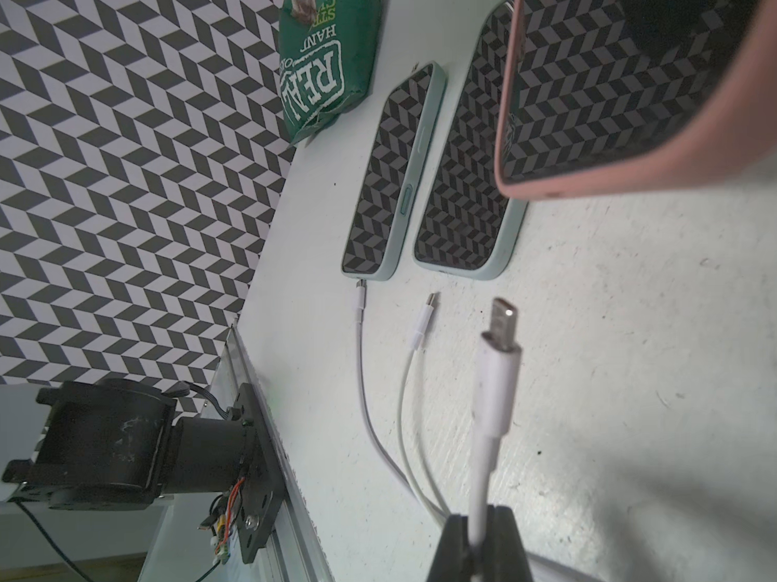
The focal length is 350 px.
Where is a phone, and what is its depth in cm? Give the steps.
Position in the image: (375, 240)
Endpoints: (364, 278), (422, 67)
Size in the image = √((422 − 364)² + (278 − 67)²) = 219 px
Real size ≈ 14.4 cm
Distance from the camera = focal length × real size / size in the image = 350 × 14.4 / 219 = 23.0 cm
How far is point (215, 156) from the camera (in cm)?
49.0
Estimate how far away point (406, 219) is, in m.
0.234
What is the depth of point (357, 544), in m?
0.195
